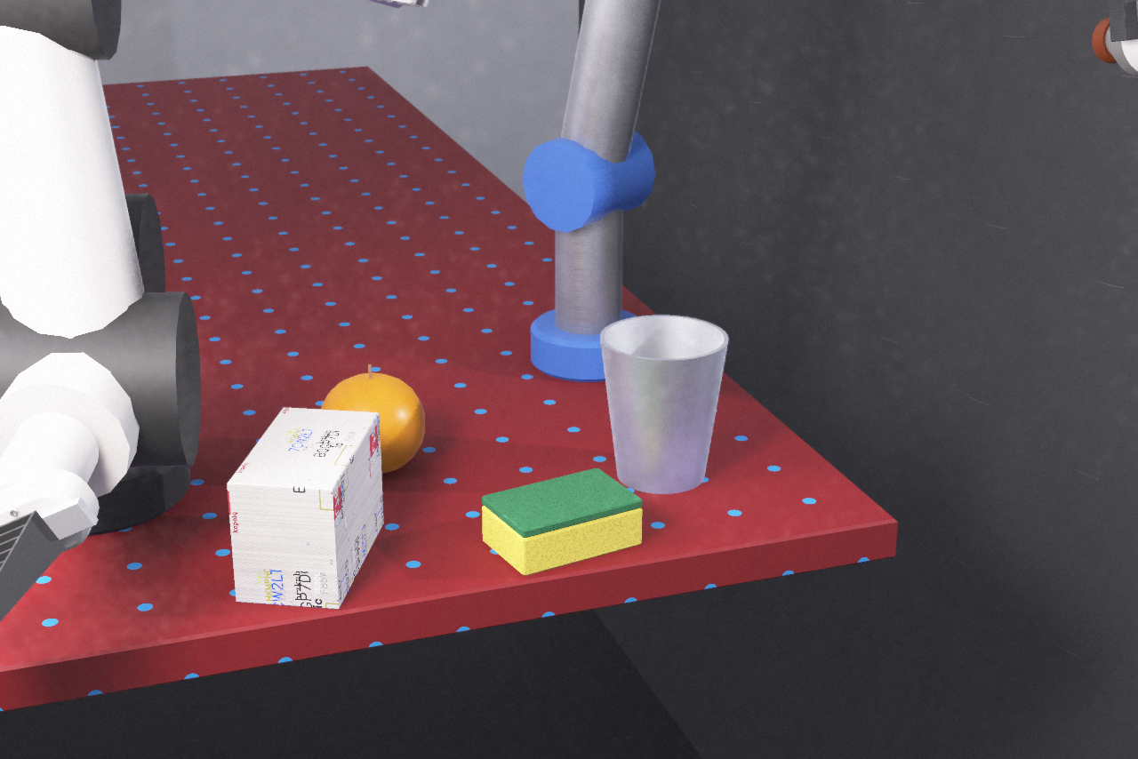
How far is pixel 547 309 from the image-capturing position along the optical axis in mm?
1595

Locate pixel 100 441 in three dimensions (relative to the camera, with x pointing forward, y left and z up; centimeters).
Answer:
(102.5, 27.1, -3.6)

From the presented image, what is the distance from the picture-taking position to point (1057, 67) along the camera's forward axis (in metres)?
1.52

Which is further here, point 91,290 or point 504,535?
point 504,535

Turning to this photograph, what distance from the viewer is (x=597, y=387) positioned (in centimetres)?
142.5

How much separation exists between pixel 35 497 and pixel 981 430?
40.76 inches

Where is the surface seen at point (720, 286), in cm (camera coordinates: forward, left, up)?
(226.8, -19.5, 11.9)

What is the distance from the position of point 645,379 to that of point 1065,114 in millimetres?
541

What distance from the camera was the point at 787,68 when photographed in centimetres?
201.0

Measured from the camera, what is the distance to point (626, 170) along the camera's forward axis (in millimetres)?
1393

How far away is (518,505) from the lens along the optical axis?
3.764 ft

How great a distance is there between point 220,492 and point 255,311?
1.236 ft

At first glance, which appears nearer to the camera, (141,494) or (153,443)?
(153,443)

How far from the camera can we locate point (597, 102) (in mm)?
1355

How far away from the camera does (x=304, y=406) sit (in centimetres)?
138.6

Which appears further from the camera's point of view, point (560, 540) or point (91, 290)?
point (560, 540)

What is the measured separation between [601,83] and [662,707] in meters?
1.51
